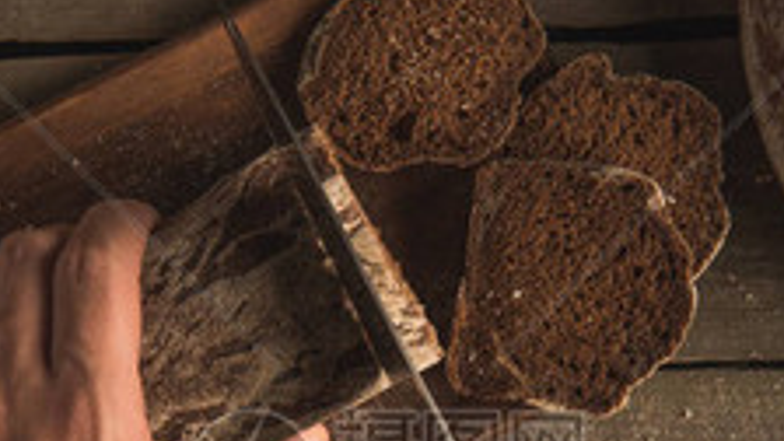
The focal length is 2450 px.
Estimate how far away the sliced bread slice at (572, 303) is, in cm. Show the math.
Edges: (571, 163), (571, 412)
True span ≈ 7.4 cm
Span in pixels = 412 - 163 = 249 px
Depth = focal length × true span / span in pixels = 2450 × 7.4 / 249 = 72.8 cm
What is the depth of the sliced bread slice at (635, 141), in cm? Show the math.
Edges: (524, 98), (730, 228)
True span ≈ 7.3 cm
Span in pixels = √((730 - 524)² + (228 - 98)²) = 244 px
Depth = focal length × true span / span in pixels = 2450 × 7.3 / 244 = 73.3 cm
